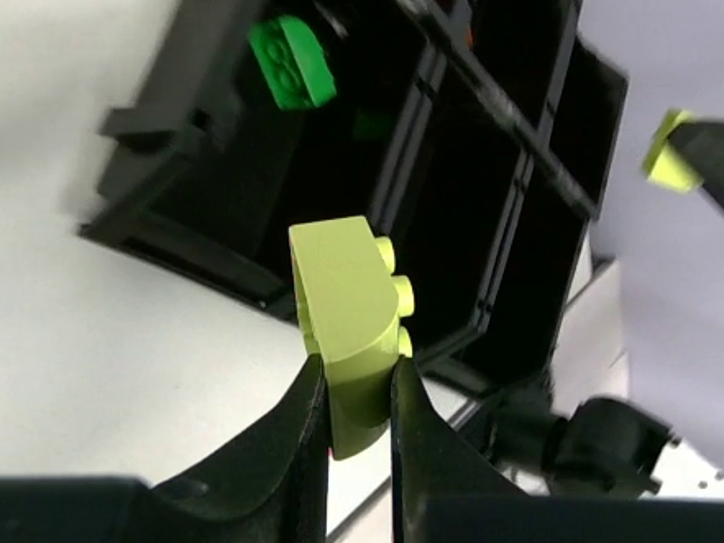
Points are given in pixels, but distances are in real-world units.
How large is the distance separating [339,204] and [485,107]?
12.6 centimetres

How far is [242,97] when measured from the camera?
0.362 metres

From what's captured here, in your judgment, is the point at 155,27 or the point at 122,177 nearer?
the point at 122,177

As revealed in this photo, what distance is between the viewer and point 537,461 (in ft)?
1.773

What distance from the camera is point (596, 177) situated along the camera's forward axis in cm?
53.3

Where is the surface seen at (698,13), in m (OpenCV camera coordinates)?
(0.317, -0.243, 0.593)

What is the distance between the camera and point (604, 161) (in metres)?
0.535

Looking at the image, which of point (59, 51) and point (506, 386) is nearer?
point (59, 51)

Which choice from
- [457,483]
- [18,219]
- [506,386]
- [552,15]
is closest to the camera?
[457,483]

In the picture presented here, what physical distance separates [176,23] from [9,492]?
32.3cm

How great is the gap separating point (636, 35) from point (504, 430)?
41.5 cm

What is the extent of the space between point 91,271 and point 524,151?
288mm

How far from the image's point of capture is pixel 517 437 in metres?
0.555

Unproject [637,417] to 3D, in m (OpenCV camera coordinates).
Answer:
(0.225, 0.119, 0.508)

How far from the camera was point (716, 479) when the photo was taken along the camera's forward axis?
476 millimetres

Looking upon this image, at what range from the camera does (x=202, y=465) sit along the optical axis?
8.6cm

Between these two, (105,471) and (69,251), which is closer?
(69,251)

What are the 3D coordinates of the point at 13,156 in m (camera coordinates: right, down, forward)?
(-0.150, -0.049, 0.283)

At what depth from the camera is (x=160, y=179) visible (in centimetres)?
26.2

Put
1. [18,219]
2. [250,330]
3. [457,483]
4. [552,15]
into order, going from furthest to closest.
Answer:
[552,15] → [250,330] → [18,219] → [457,483]

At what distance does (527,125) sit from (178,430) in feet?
0.959

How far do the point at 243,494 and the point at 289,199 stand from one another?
318 millimetres

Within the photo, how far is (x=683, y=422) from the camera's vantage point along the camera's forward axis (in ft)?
2.624
